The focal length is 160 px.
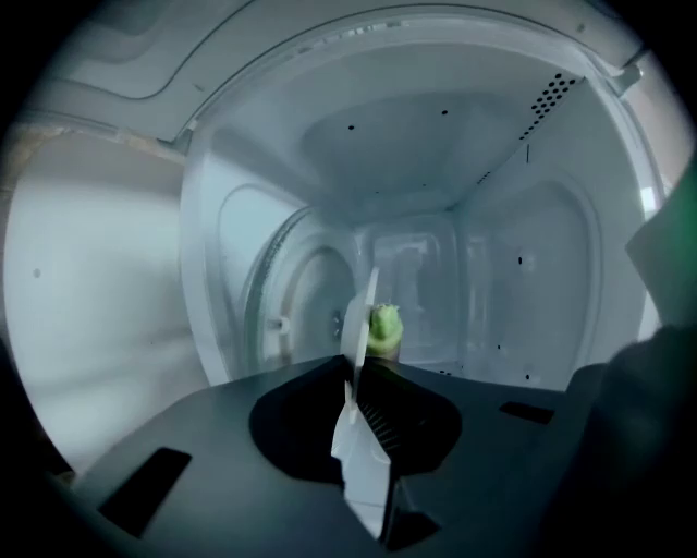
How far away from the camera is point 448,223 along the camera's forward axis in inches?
9.62

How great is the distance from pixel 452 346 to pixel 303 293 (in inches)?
10.46

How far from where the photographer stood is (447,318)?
25.0 cm

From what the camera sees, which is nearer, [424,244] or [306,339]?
[306,339]

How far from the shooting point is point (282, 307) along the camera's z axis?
0.110 metres

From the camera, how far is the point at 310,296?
142 mm

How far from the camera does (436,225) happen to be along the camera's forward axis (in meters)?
0.251

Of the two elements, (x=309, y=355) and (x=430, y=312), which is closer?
(x=309, y=355)

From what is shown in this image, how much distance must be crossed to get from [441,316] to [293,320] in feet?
0.790

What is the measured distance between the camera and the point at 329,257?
178 mm

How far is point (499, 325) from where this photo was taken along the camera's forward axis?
0.533ft

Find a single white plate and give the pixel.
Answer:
(359, 317)

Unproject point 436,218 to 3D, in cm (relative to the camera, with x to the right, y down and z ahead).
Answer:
(14.5, -9.9, 24.9)

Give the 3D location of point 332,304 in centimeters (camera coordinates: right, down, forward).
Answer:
(-1.9, 2.9, 17.3)

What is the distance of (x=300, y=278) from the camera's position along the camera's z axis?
13.1 cm

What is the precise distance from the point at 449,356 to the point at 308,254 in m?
0.284

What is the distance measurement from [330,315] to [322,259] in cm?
5.8
